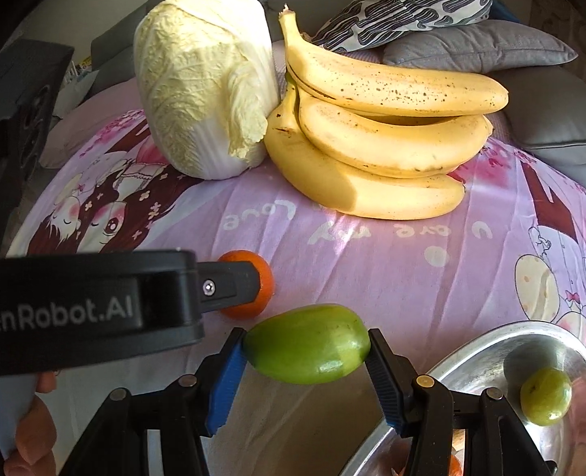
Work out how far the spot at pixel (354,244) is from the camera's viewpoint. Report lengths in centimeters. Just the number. 16.7
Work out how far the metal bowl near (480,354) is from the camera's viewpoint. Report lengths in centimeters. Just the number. 9.0
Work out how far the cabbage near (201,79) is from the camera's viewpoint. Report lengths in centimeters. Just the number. 11.9
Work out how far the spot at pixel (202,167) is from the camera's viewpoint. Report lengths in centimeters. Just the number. 19.1
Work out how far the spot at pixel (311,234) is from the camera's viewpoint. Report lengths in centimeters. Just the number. 17.5
